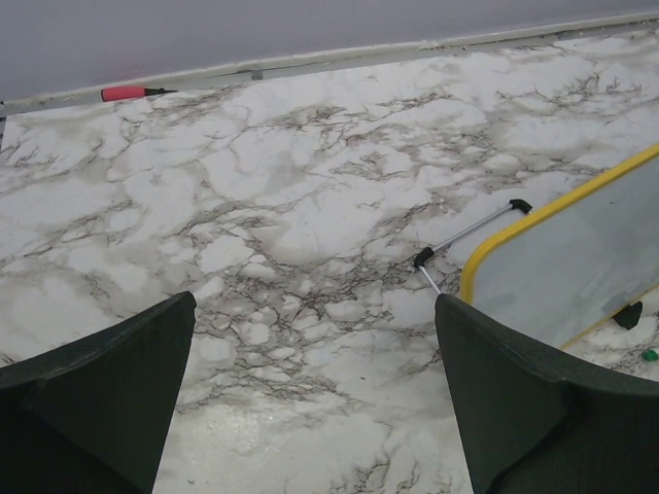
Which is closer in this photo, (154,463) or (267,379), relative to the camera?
(154,463)

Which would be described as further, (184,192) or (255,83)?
(255,83)

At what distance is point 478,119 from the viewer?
51.6 centimetres

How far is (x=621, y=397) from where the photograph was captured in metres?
0.055

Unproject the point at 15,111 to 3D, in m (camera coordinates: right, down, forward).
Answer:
(-0.425, -0.188, 0.535)

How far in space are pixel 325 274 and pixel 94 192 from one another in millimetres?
291

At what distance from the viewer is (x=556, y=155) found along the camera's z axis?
492 millimetres

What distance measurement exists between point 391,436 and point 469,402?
278mm

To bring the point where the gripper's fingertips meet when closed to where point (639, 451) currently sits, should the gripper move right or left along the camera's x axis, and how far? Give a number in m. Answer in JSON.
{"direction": "right", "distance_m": 0.049}

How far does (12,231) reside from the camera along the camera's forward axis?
0.449 meters

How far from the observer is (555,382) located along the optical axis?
72 mm

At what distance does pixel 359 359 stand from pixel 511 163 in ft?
0.988

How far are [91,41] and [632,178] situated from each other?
1.942 feet

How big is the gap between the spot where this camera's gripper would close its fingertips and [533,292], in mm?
188

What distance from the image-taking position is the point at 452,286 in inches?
16.63

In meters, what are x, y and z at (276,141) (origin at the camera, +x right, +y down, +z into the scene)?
(-0.070, -0.138, 0.502)

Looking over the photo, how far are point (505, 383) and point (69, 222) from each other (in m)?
0.500

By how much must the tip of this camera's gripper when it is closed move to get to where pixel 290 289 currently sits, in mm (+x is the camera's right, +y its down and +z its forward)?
(-37, 20, 272)

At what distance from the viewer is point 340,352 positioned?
394 mm

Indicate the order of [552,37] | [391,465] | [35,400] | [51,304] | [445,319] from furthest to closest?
[552,37] > [51,304] > [391,465] > [445,319] > [35,400]

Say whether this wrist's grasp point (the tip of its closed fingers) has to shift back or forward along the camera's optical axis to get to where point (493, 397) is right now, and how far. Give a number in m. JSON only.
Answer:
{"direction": "back", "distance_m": 0.052}

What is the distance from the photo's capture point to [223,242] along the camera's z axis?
0.444 meters

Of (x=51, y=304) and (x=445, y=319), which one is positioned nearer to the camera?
(x=445, y=319)

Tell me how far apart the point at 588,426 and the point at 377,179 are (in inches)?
16.98

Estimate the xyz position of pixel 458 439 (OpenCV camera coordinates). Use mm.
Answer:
(114, 170, 362)

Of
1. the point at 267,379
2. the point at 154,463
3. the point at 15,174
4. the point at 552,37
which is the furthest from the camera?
the point at 552,37

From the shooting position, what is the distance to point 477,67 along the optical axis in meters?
0.555
